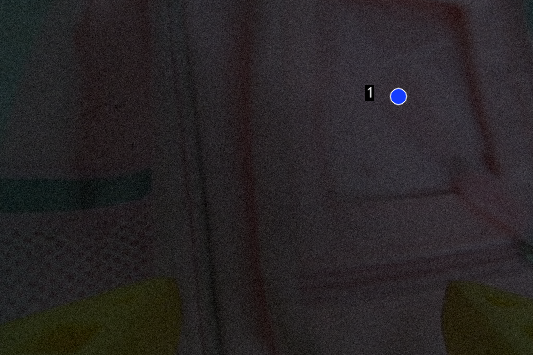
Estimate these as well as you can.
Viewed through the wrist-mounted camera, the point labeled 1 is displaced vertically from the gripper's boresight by 23 millimetres up.
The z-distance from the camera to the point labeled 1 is 152 millimetres.
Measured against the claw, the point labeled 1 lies right.
